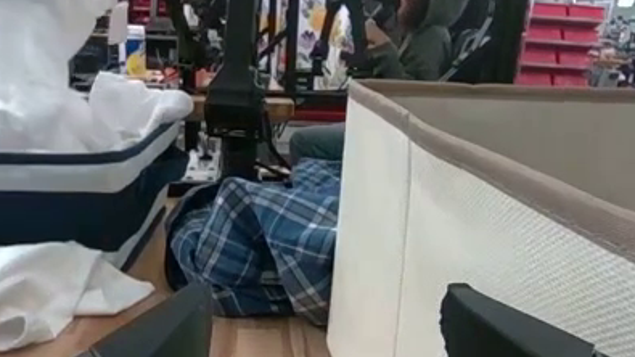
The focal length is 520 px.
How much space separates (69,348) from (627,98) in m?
0.429

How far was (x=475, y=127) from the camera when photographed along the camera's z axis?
341 millimetres

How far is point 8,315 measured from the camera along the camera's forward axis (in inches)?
15.21

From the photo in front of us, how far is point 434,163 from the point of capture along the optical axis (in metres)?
0.211

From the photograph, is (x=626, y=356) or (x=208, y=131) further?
(x=208, y=131)

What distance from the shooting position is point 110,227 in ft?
1.584

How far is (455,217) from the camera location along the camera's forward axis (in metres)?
0.194

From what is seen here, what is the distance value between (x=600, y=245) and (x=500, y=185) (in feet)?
0.139

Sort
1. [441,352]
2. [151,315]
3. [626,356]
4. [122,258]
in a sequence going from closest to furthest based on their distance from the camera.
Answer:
[151,315]
[626,356]
[441,352]
[122,258]

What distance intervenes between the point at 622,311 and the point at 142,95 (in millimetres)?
566

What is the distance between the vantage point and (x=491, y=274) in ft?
0.562

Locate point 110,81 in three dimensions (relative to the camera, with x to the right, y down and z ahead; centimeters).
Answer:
(-23.6, -11.0, 58.7)

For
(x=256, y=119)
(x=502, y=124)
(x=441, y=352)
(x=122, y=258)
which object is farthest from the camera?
(x=256, y=119)

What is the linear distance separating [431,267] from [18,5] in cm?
51.5

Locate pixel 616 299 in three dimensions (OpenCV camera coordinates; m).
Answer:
(0.069, 0.028, 0.123)

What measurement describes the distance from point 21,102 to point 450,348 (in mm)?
509

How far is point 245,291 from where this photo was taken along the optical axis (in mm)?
428

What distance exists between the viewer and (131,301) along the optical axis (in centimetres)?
44.2

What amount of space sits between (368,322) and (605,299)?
17.7cm

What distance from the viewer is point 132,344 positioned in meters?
0.073

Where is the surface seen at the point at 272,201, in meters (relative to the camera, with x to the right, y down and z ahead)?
(-0.037, 0.019, 0.422)

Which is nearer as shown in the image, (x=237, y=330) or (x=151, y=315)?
(x=151, y=315)

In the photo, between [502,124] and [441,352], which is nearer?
[441,352]
